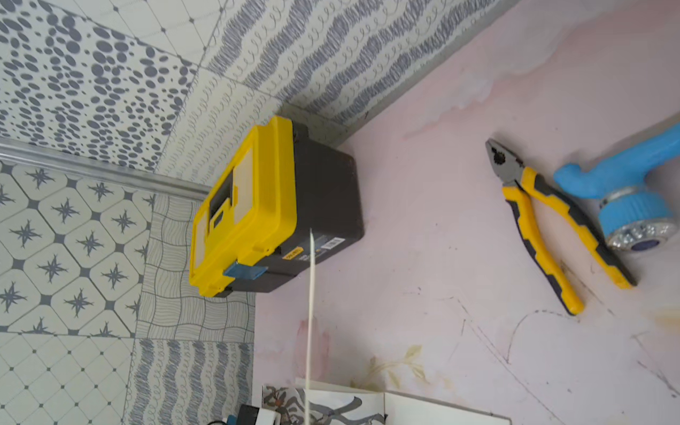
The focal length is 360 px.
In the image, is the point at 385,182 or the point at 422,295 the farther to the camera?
the point at 385,182

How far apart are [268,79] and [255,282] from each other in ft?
1.095

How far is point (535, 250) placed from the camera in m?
0.335

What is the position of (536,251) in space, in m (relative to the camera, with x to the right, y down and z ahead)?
(0.170, 0.033, 0.335)

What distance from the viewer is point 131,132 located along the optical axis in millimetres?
651

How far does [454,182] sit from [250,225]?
0.256 meters

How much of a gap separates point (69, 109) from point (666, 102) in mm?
767

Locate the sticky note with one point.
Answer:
(310, 314)

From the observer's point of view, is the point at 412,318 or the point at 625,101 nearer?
the point at 625,101

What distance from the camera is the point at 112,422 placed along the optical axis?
24.87 inches

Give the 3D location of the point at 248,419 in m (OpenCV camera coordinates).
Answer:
(-0.107, 0.227, 0.396)

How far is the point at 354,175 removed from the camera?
58.7cm

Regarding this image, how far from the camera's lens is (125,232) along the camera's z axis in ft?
2.460

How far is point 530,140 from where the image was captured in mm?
380

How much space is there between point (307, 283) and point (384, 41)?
38.7 centimetres

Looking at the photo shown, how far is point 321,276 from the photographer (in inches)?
24.58

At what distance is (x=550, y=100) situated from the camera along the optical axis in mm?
374

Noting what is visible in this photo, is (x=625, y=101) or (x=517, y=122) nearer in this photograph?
(x=625, y=101)
